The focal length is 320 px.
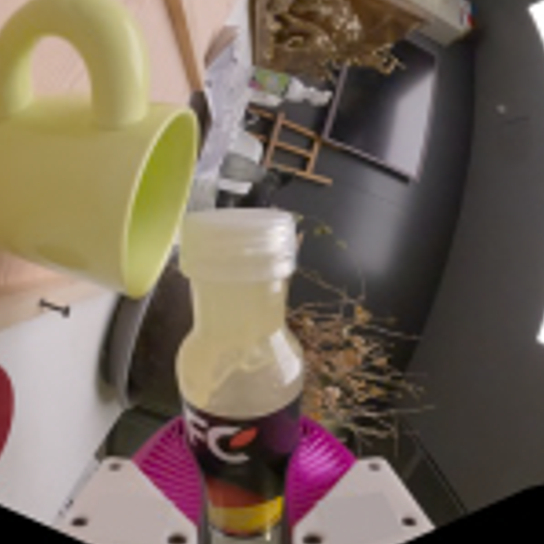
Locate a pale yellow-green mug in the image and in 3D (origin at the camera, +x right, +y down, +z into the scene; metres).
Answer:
[74, 155], at (-0.059, -0.037, 0.078)

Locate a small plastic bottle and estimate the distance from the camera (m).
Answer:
[239,352], 0.092 m

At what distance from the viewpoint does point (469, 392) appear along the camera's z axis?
6.330 ft

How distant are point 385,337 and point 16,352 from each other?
2950 mm

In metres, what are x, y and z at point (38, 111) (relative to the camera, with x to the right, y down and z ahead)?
(-0.083, -0.061, 0.081)

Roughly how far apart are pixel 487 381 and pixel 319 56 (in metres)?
2.23

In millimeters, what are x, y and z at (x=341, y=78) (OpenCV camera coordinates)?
(617, -1646, 2299)

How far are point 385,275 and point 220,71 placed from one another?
252.5 centimetres

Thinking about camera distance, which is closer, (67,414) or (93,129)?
(93,129)

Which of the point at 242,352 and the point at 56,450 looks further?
the point at 56,450

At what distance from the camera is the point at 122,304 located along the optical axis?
0.38 metres

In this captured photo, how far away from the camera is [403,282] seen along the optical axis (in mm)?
2741

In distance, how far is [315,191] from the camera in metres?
2.52

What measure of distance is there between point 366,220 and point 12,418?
2.71 meters

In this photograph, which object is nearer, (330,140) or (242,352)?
(242,352)

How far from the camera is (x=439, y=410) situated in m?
2.16

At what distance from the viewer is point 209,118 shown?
420 millimetres

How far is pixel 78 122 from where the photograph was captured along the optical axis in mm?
81

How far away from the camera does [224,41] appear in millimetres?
369
